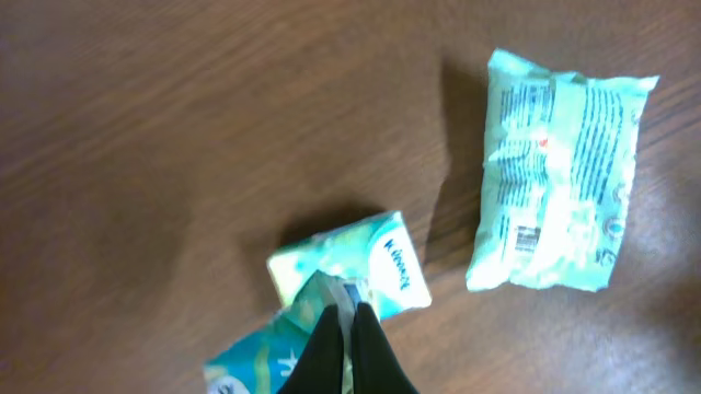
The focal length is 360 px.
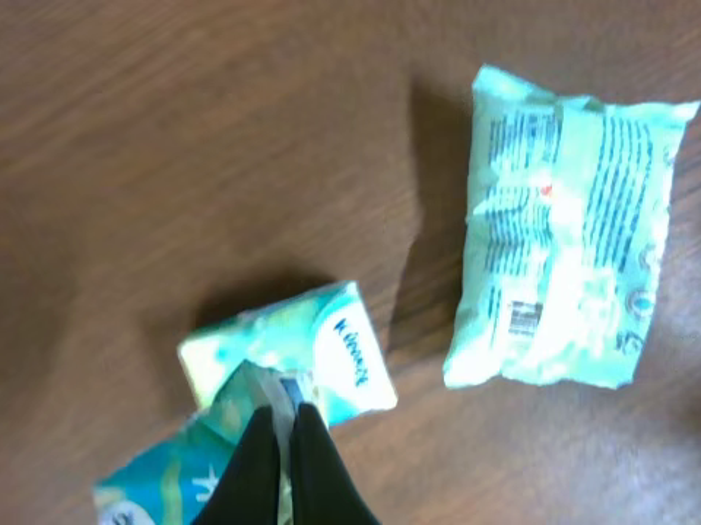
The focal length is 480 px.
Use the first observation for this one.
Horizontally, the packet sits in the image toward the right.
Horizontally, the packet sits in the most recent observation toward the right.
